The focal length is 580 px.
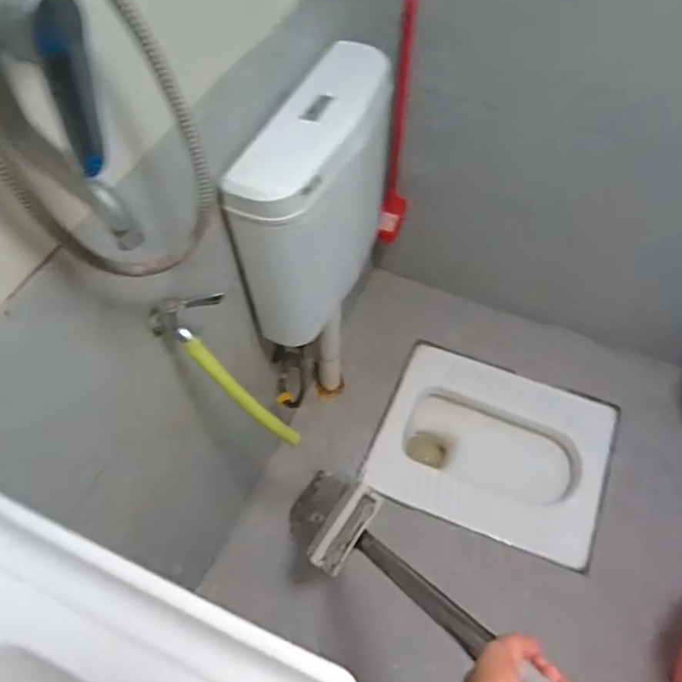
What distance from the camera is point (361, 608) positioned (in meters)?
1.19

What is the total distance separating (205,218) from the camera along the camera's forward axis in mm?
584

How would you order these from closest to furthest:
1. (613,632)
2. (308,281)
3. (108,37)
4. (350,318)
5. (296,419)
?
(108,37) < (308,281) < (613,632) < (296,419) < (350,318)

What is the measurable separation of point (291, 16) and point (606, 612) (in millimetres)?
1205

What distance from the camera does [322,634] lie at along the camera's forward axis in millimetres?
1168

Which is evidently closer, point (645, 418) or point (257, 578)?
point (257, 578)

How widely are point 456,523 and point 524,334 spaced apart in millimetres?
524

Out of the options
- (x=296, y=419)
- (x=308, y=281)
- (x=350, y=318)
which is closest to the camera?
(x=308, y=281)

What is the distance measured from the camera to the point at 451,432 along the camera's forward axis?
145.1 cm

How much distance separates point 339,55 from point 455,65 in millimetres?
422

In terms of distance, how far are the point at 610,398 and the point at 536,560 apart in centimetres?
46.6

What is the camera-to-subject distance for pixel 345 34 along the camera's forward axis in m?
1.02

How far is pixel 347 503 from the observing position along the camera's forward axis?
0.93 m

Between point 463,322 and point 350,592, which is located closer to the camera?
point 350,592

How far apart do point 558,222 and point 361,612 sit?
975mm

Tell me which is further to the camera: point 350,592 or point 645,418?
point 645,418

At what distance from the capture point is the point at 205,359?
74.0cm

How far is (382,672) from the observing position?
1.15 metres

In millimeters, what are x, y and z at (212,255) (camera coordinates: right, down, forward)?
(-182, -121, 820)

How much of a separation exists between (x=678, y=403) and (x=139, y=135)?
1.31 meters

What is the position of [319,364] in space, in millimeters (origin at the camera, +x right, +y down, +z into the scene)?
(-51, 54, 1331)

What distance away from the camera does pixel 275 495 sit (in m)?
1.24

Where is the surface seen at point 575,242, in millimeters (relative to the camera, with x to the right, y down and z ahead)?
(555, -233, 1361)
